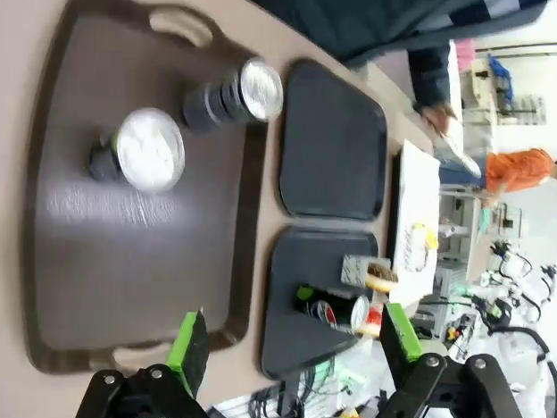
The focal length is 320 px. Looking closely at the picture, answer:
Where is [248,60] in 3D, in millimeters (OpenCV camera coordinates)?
(-41, -201, 404)

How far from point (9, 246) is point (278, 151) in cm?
37.4

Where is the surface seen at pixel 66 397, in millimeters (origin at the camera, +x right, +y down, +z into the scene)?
(-240, 205, 261)

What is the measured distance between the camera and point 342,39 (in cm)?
53.7

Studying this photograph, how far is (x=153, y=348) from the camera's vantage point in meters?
0.341

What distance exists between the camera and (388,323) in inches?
4.63

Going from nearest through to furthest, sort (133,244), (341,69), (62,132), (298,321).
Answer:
1. (62,132)
2. (133,244)
3. (298,321)
4. (341,69)

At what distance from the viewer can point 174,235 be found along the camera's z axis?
0.360m

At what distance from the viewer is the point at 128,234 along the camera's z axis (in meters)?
0.319

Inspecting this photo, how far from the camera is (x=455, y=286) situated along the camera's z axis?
233.7 cm

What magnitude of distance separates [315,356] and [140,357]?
367mm

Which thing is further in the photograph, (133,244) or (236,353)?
(236,353)

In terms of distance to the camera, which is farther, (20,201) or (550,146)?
(550,146)

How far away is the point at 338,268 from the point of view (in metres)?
0.616

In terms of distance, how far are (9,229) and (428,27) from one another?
658 mm

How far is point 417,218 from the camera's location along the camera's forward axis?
81.5 centimetres

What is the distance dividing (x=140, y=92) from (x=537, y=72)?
4.629 m

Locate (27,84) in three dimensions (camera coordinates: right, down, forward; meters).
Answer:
(-0.240, -0.123, 0.225)

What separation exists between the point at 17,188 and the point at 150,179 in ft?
0.503

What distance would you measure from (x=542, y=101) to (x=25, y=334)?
4661mm

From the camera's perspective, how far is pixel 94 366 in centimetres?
27.7

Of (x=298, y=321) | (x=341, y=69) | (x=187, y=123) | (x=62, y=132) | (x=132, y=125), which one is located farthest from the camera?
(x=341, y=69)

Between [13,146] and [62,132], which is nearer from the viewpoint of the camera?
[13,146]
